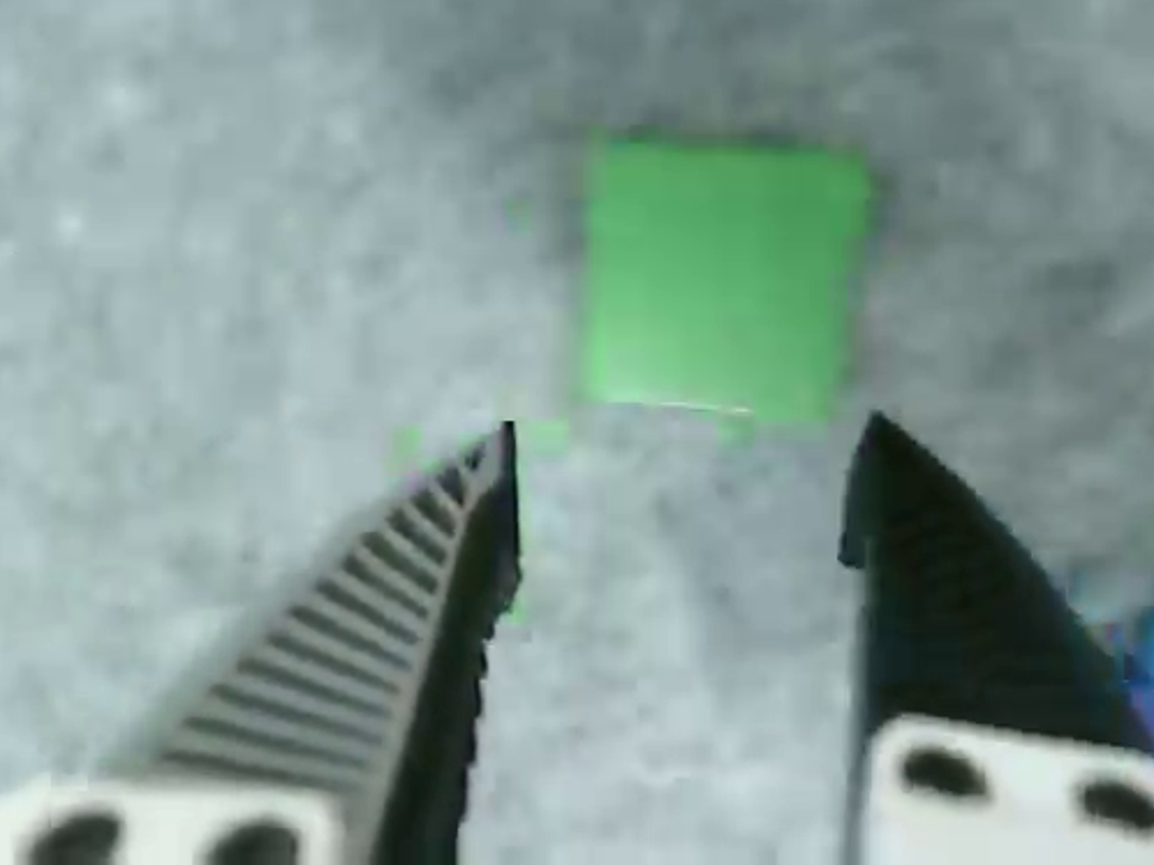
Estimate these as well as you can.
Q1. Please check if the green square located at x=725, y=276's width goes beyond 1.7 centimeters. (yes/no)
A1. yes

